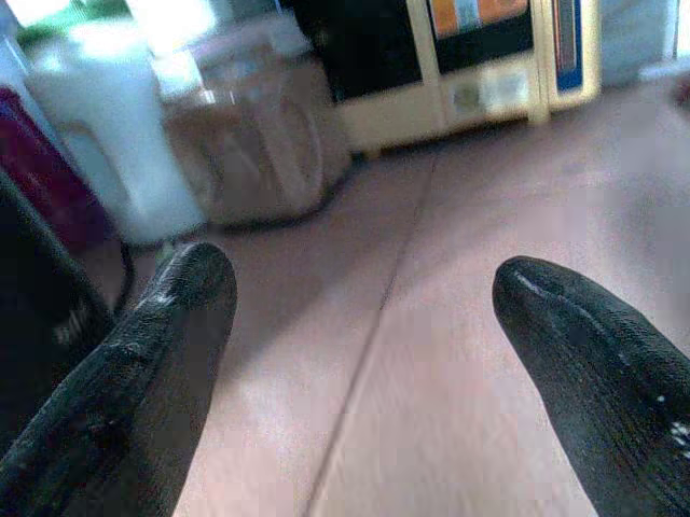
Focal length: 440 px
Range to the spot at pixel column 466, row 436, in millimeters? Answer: ~151 mm.
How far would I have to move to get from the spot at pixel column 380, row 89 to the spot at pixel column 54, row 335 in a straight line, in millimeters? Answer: ~300 mm.
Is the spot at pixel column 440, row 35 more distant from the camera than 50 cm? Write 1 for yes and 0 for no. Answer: 0
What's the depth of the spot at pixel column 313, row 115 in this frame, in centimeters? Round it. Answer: ~34 cm.
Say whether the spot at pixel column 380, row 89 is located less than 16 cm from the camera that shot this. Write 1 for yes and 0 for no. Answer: 0
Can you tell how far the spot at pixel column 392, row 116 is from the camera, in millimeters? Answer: ~382 mm.
